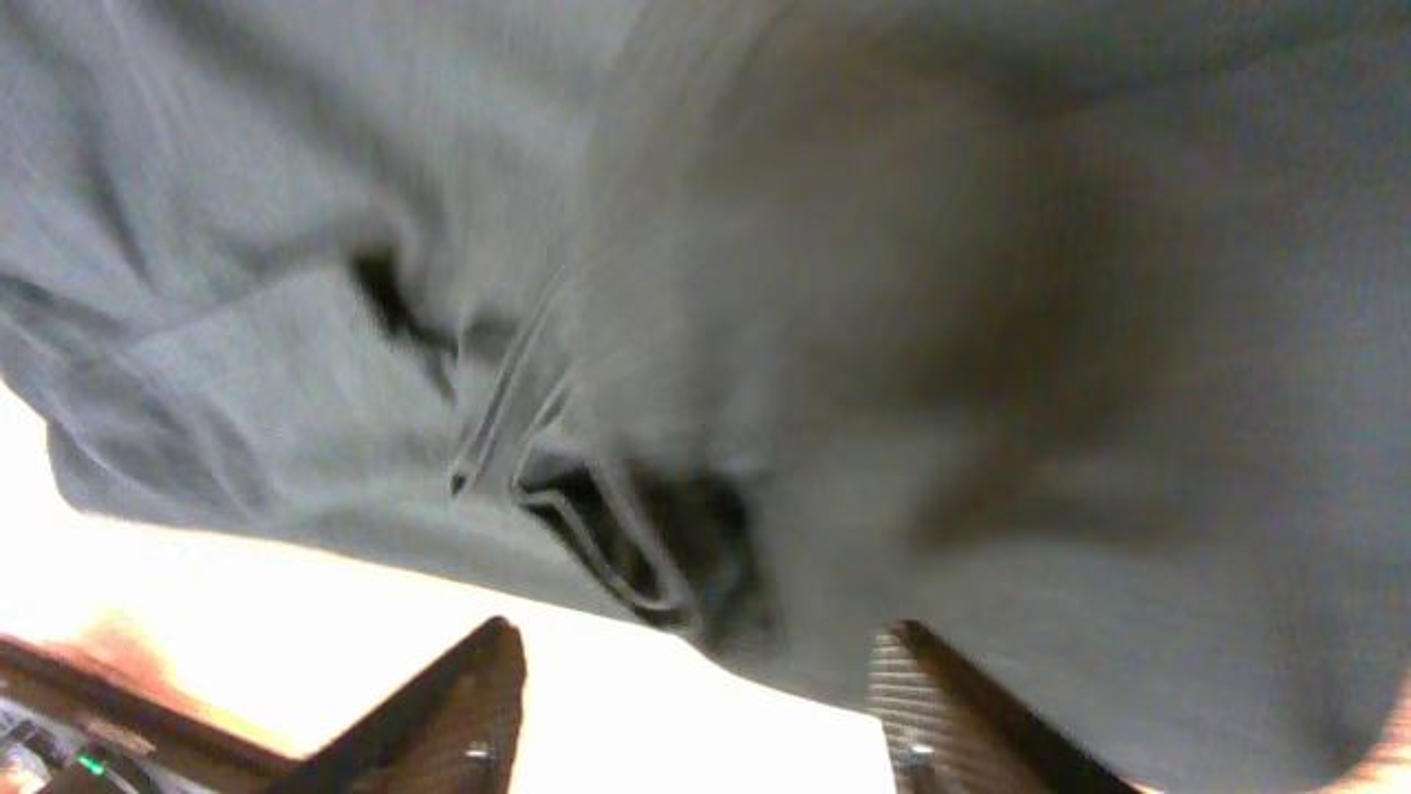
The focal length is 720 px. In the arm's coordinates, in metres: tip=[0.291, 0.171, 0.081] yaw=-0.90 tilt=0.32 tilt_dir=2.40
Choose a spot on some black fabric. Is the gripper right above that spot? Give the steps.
Black fabric: at (777, 323)
Spot straight below the gripper: (814, 381)
Error right in the image ≈ -0.010 m
Error up in the image ≈ 0.013 m
Image right, in the arm's axes = (cos(yaw), sin(yaw)) = (cos(-0.90), sin(-0.90)) = (0.622, -0.783)
Image up, in the arm's axes = (-sin(yaw), cos(yaw)) = (0.783, 0.622)
Move = error right × image right + error up × image up = -0.010 × (0.622, -0.783) + 0.013 × (0.783, 0.622) = (0.004, 0.016) m
Goal = tip + move = (0.291, 0.171) + (0.004, 0.016) = (0.295, 0.187) m
Distance to move = √(0.004² + 0.016²) = 0.016 m
Lined up (within 0.02 m)? 0.016 < 0.02, so yes
